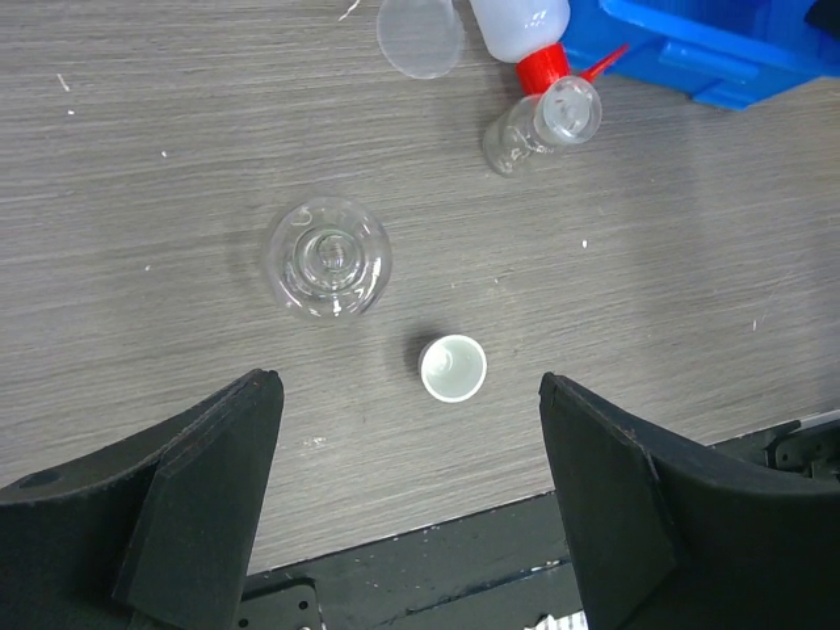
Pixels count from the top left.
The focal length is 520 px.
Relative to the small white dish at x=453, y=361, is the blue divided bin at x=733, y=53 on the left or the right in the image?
right
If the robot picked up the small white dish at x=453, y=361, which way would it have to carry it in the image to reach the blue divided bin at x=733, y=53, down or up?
up
